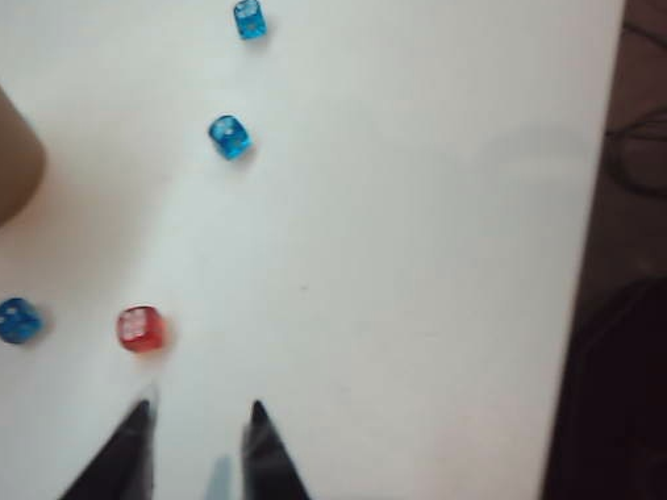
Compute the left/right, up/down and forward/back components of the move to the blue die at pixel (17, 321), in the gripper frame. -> 7.3 centimetres left, 6.0 centimetres down, 9.0 centimetres forward
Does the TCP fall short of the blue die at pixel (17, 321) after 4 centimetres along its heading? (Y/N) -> Y
